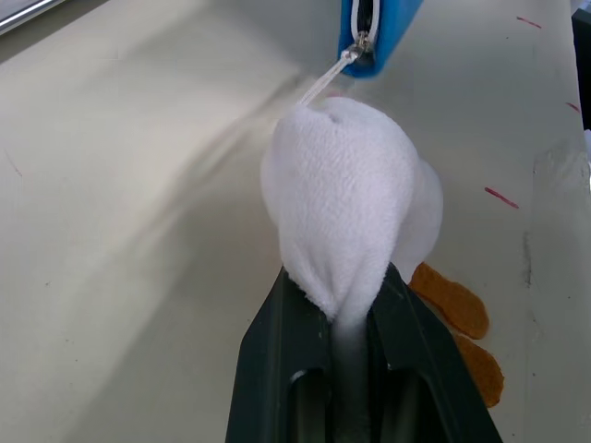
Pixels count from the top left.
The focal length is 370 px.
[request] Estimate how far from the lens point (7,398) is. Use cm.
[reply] 8.3 cm
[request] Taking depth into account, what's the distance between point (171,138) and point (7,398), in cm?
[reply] 8.8 cm
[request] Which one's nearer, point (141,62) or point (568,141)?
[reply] point (141,62)
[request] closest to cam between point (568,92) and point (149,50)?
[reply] point (149,50)
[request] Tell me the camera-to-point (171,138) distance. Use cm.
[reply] 13.0 cm
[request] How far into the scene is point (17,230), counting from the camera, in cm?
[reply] 10.2 cm
